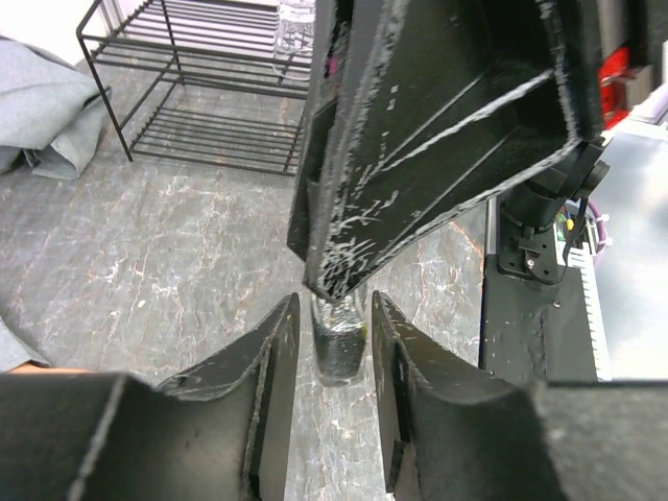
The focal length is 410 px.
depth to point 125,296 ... 0.428 m
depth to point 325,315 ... 0.118 m
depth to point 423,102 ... 0.099 m
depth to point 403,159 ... 0.104 m
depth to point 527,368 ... 0.407 m
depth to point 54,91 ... 0.491 m
